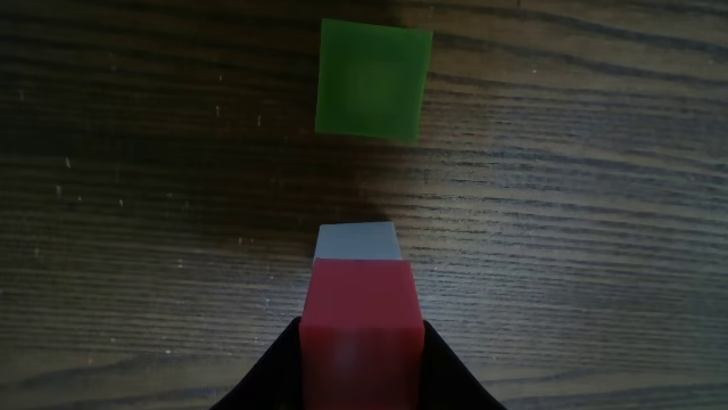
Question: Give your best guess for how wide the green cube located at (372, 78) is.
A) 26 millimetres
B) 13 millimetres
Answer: A)

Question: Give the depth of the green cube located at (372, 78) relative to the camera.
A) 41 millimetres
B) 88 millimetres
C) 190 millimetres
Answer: B)

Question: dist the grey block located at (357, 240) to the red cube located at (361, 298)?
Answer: 34 millimetres

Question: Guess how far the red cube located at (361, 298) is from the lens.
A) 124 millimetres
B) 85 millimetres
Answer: B)

